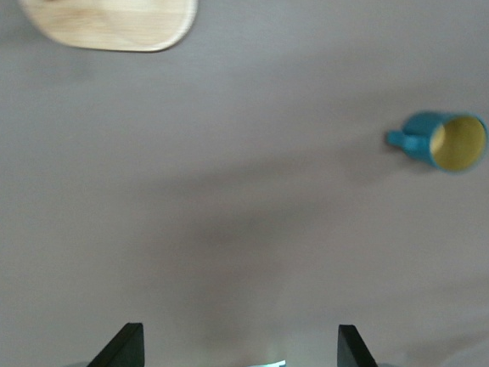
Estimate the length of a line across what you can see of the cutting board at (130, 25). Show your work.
True span ≈ 20.1 cm
Edge pixels: (36, 25), (191, 25)
Apparent span = 191 - 36 = 155 px
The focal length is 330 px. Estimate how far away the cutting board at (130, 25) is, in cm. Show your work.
Depth = focal length * true span / apparent span = 330 * 20.1 / 155 = 42.8 cm
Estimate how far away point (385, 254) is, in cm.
58.8
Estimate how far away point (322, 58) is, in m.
0.470
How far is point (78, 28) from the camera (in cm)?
42.9
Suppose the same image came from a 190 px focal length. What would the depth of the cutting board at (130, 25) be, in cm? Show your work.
Depth = focal length * true span / apparent span = 190 * 20.1 / 155 = 24.6 cm
